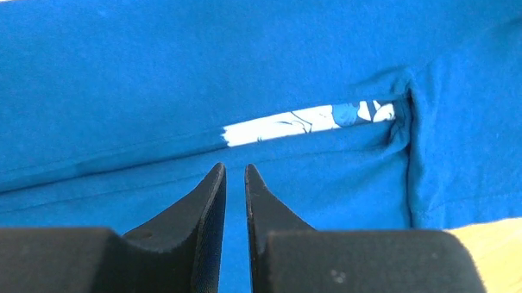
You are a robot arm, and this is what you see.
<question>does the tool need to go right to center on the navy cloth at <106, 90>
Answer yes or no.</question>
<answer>no</answer>
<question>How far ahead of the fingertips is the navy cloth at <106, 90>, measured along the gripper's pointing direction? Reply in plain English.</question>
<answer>Moving straight along its axis, the tool tip reaches the level of the navy cloth at <106, 90> after 1.9 inches.</answer>
